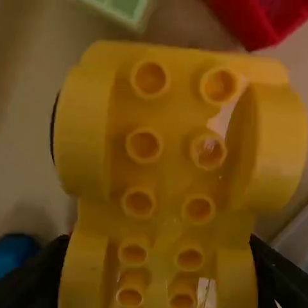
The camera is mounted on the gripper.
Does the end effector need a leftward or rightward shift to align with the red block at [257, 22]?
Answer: Right.
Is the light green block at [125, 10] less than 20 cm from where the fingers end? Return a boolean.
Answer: True
